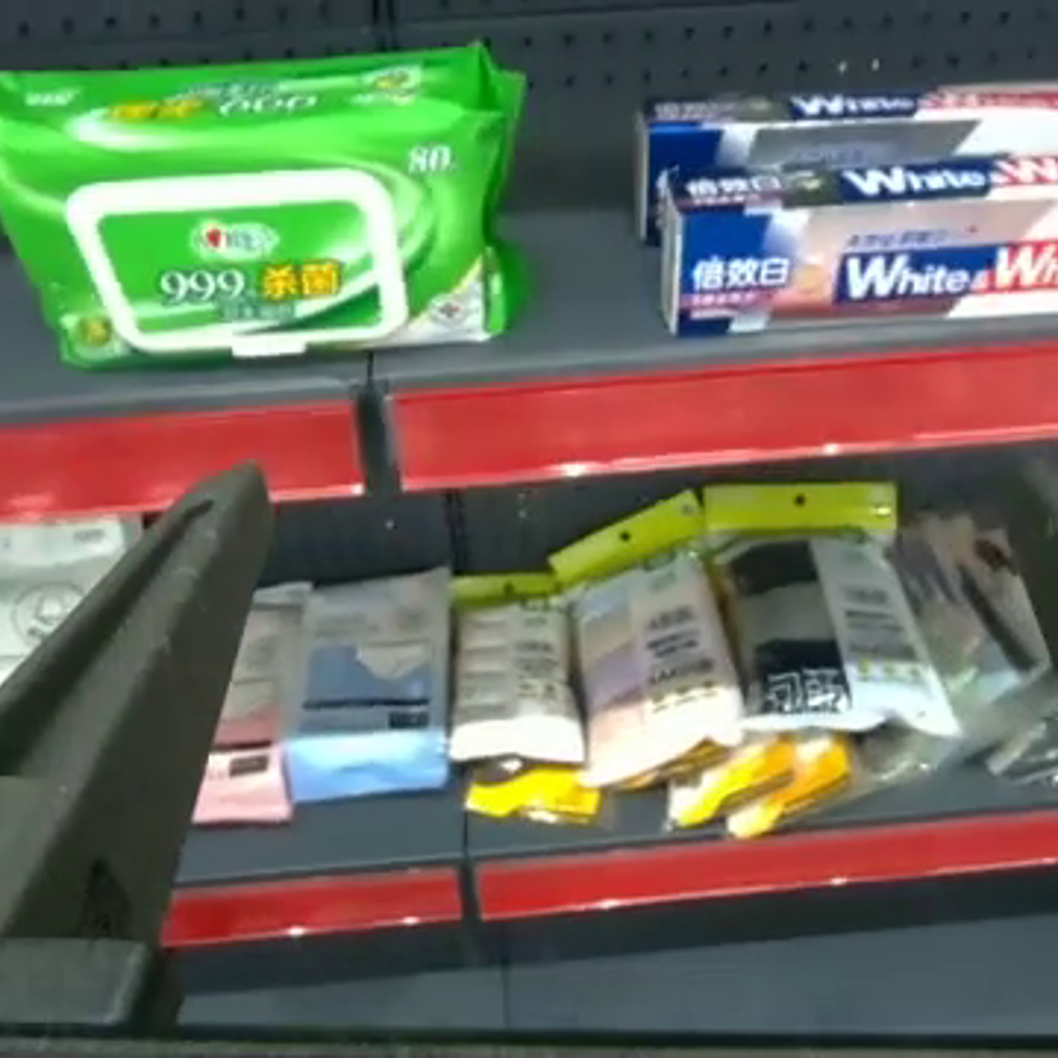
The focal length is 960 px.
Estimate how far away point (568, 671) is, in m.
0.761
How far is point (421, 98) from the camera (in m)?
0.342
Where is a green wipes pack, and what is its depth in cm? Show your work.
Position in the image: (245, 207)
Edge pixels: (0, 224), (499, 193)
Size in pixels = √((499 - 0)² + (224 - 193)²) = 500 px
Actual size ≈ 18.4 cm
Distance from the camera = focal length × actual size / size in pixels = 960 × 18.4 / 500 = 35.3 cm
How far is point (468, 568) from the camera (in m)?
0.824
